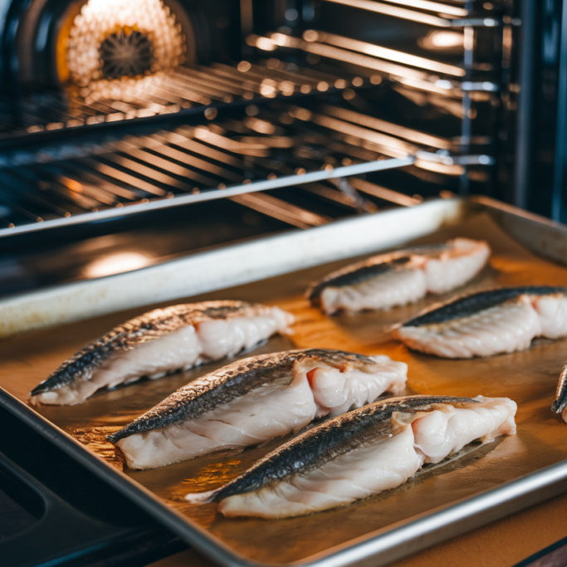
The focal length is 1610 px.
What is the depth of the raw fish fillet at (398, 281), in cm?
112.0
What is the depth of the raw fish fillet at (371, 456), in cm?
89.6
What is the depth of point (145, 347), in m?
1.02
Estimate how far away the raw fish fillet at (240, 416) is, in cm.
95.2
